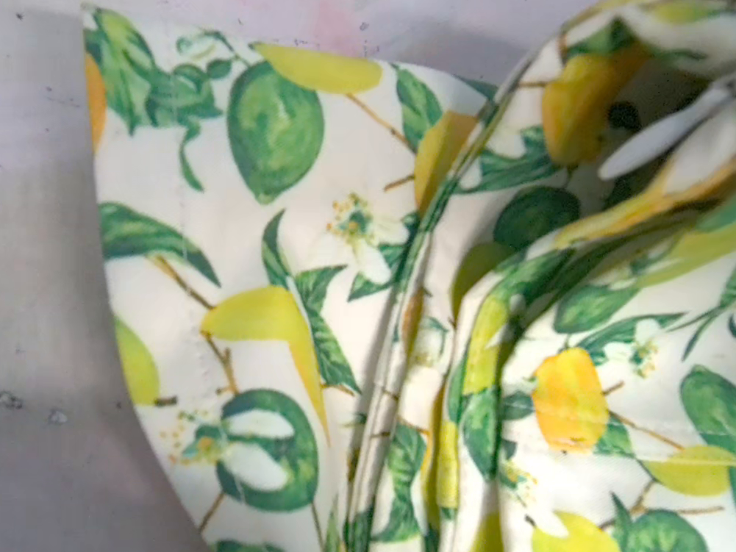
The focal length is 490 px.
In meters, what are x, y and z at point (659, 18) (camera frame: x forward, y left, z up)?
(0.092, -0.045, 0.038)

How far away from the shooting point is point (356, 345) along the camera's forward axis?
0.104 meters

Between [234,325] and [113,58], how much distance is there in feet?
0.169

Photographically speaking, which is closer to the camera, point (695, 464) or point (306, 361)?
point (306, 361)

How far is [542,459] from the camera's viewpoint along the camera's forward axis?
11.1 centimetres

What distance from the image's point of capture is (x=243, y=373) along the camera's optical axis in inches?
3.22

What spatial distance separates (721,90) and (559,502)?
0.251ft

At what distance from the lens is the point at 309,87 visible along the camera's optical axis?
0.107m

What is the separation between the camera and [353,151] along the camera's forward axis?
110 mm

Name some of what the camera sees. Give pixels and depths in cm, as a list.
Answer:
- roll [699, 123]: 9.3 cm

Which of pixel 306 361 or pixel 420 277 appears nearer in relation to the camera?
pixel 306 361

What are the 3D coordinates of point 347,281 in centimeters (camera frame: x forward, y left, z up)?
(10.5, 0.5, -0.2)

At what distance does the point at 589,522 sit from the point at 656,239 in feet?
0.187

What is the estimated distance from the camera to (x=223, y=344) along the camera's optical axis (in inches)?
3.24

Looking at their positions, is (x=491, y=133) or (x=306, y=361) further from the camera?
(x=491, y=133)

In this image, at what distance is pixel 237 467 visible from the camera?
0.075 m

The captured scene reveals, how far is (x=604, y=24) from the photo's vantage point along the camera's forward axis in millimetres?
97

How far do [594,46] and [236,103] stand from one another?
0.214ft
